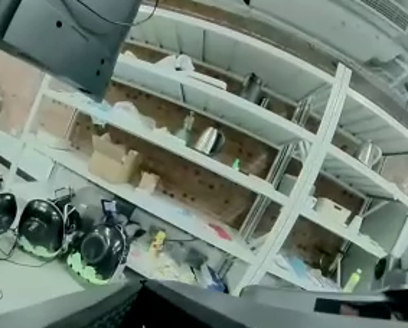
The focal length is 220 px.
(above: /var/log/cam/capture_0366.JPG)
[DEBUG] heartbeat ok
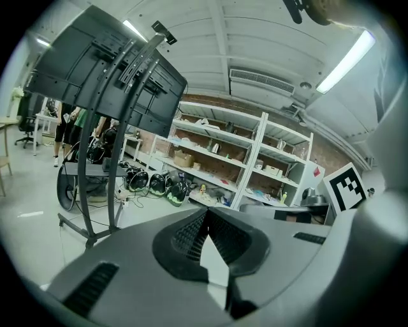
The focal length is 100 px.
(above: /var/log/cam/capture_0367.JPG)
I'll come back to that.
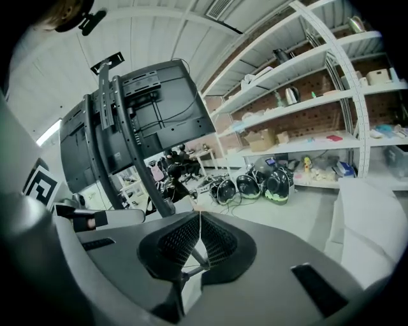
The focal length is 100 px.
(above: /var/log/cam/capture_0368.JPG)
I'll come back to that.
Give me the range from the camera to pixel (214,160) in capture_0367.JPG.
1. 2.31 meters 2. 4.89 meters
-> 1. 2.31 meters
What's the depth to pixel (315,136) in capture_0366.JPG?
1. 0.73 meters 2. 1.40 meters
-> 2. 1.40 meters
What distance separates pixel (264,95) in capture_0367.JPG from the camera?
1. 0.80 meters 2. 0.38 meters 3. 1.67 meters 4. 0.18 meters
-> 3. 1.67 meters
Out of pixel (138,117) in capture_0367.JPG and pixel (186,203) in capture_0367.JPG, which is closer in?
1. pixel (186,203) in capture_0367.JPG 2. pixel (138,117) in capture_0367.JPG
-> 2. pixel (138,117) in capture_0367.JPG
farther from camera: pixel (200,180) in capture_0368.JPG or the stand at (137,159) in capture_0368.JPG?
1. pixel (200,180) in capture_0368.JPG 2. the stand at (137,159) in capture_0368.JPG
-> 1. pixel (200,180) in capture_0368.JPG
